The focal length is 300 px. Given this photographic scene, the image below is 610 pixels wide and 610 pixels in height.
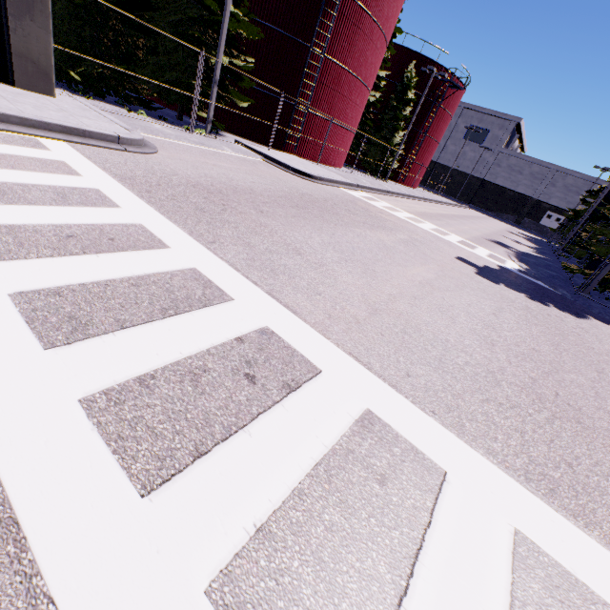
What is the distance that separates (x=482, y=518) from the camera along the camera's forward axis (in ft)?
7.73

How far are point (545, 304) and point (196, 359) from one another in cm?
1071

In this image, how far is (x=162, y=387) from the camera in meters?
2.38

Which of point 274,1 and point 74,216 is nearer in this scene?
point 74,216

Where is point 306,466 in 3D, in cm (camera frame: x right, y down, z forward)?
(1, 118, 222)

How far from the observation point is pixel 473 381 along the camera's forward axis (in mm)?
4035

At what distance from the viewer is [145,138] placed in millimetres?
10125

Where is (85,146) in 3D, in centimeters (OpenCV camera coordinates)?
(-512, -370, 710)

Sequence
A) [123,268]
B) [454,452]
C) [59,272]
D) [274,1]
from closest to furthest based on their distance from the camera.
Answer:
[454,452] < [59,272] < [123,268] < [274,1]

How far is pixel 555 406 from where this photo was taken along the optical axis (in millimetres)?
4215

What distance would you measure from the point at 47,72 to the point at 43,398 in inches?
461

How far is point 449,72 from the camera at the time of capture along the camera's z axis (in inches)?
1305

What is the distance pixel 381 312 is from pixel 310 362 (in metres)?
2.10

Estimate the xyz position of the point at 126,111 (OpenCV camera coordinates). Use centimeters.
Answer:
(-751, -811, 1281)

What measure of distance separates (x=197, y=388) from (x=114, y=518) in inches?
38.8

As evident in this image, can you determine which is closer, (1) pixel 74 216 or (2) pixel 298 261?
(1) pixel 74 216

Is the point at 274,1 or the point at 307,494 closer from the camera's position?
the point at 307,494

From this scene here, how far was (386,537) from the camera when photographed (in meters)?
2.00

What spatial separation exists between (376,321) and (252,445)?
2871 mm

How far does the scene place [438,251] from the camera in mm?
10836

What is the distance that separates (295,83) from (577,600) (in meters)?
23.8

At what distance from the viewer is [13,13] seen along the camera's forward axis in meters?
7.93

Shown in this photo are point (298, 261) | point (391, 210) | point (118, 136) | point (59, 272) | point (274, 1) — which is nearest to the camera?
point (59, 272)
